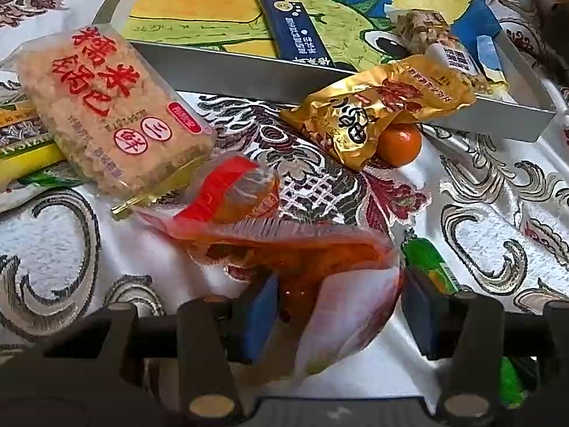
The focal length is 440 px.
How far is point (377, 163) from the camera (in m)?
0.248
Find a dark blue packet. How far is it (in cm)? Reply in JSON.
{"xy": [294, 26], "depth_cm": 33.3}
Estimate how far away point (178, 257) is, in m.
0.158
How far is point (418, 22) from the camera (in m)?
0.366
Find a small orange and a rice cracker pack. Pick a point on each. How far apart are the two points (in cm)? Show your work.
Small orange: at (399, 146), depth ≈ 25.1 cm
Rice cracker pack: at (114, 108), depth ≈ 17.9 cm
Gap in the image plane ≈ 13.9 cm
Depth gap = 25.1 - 17.9 = 7.2 cm
Total distance = sqrt(gap in the image plane^2 + depth gap^2) = sqrt(13.9^2 + 7.2^2) = 15.7 cm
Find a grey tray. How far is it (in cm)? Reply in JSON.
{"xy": [231, 70], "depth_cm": 25.4}
